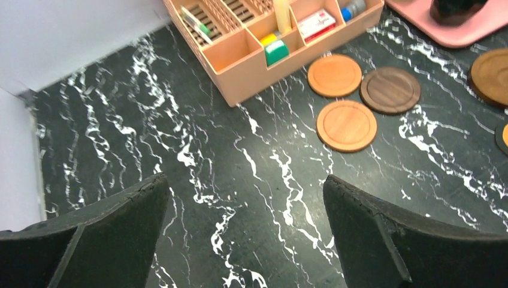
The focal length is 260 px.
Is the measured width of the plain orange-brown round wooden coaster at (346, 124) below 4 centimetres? No.
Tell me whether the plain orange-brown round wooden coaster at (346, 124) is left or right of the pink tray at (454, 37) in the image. Left.
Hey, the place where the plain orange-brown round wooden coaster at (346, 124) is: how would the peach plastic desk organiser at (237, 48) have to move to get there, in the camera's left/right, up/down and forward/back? Right 17.0 centimetres; down 13.2 centimetres; back 3.9 centimetres.
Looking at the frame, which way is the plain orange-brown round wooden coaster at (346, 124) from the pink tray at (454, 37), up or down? Down.
